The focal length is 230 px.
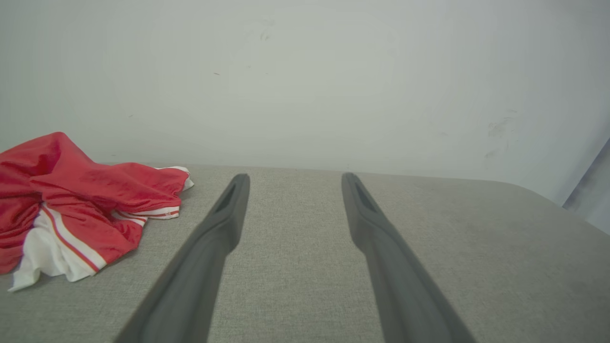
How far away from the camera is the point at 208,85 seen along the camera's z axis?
55.4cm

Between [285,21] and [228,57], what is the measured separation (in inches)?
6.00

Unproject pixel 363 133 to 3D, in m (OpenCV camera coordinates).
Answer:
(0.169, -0.086, 0.659)

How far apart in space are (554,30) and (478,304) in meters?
0.832

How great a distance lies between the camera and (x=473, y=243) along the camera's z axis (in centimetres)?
33.1

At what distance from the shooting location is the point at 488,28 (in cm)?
58.7

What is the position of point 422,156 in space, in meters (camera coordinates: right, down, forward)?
(0.367, -0.024, 0.718)

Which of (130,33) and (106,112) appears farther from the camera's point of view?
(106,112)

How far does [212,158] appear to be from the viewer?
628mm

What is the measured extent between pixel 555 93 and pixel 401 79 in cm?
54.7

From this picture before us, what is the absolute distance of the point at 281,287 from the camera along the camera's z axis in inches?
9.16

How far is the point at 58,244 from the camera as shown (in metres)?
0.219

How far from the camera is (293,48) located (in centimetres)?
54.7

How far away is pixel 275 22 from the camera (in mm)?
520

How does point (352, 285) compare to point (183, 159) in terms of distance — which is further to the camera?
point (183, 159)

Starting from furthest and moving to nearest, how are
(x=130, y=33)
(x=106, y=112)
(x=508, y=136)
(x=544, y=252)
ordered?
(x=508, y=136)
(x=106, y=112)
(x=130, y=33)
(x=544, y=252)

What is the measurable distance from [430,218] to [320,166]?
35.4 cm

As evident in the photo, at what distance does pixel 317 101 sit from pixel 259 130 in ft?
0.550

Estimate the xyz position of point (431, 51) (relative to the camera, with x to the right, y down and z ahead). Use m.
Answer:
(0.329, -0.291, 0.592)

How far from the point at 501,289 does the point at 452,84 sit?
558 millimetres

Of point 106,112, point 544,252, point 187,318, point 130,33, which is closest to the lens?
point 187,318

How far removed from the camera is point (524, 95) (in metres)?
0.680
